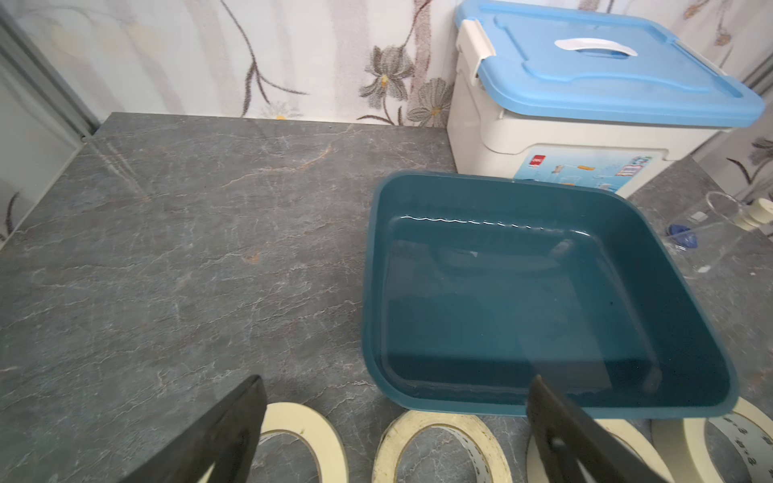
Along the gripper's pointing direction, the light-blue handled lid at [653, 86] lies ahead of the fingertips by 28.0 centimetres.
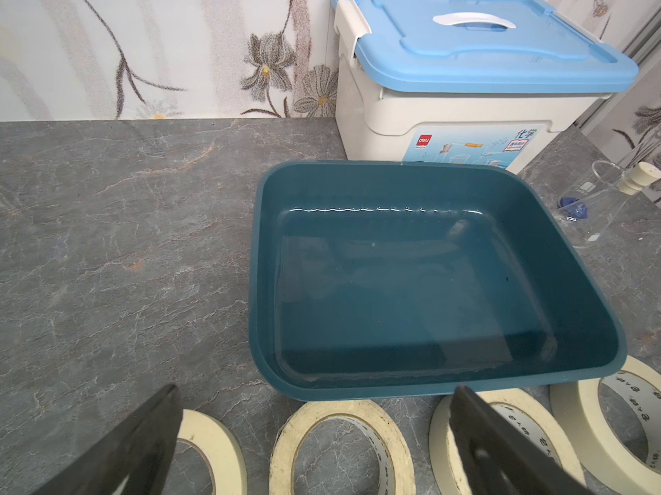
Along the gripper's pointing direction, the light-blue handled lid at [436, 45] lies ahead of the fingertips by 28.5 centimetres.
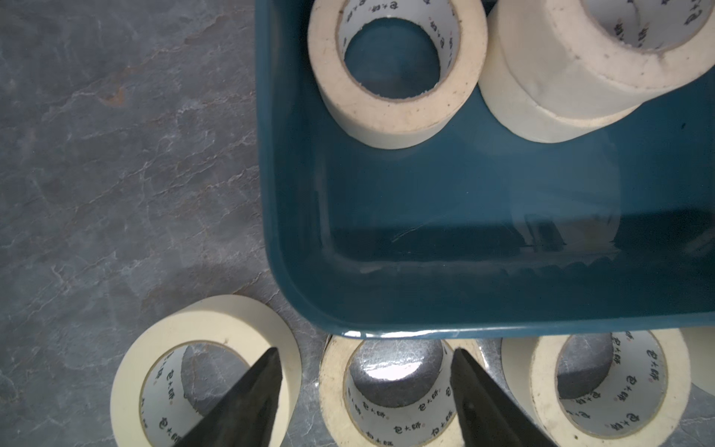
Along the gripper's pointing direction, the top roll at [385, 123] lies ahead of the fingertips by 10.5 centimetres.
